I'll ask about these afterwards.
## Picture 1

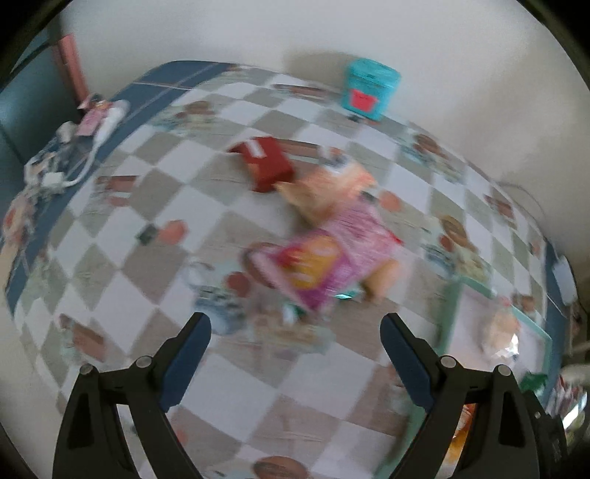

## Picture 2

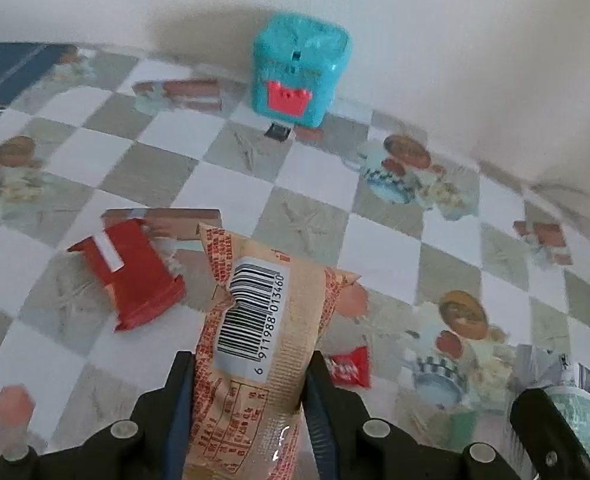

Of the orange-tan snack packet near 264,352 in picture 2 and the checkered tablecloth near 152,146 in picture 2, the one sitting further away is the checkered tablecloth.
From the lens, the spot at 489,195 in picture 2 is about thirty-five centimetres away.
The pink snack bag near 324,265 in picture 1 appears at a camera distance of fourteen centimetres.
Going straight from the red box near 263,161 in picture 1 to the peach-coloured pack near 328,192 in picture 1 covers eight centimetres.
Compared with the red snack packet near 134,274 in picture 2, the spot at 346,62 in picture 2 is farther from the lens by nine centimetres.
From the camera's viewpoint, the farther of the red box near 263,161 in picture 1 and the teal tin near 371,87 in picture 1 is the teal tin.
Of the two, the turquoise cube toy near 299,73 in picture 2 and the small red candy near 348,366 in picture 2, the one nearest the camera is the small red candy.
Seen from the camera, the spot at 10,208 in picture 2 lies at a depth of twenty-three centimetres.
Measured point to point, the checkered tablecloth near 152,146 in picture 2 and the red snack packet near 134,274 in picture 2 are fourteen centimetres apart.
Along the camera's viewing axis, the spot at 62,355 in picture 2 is nineteen centimetres out.
